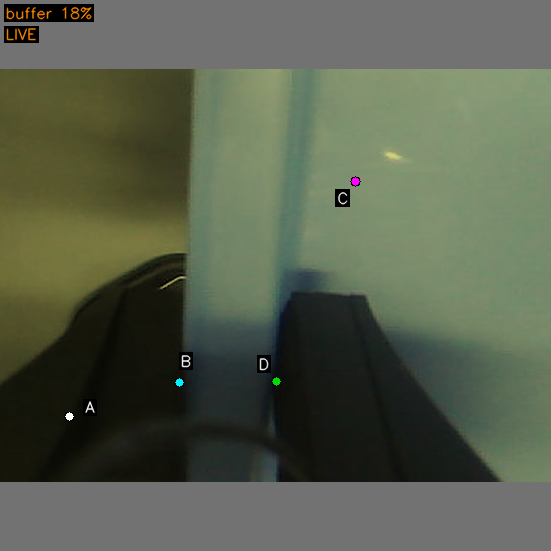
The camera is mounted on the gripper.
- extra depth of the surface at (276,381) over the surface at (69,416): 3.2 centimeters.
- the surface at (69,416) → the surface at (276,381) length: 3.9 centimeters.
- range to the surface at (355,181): 14.0 centimeters.
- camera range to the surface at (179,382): 9.5 centimeters.
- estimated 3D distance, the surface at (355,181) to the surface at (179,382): 6.2 centimeters.
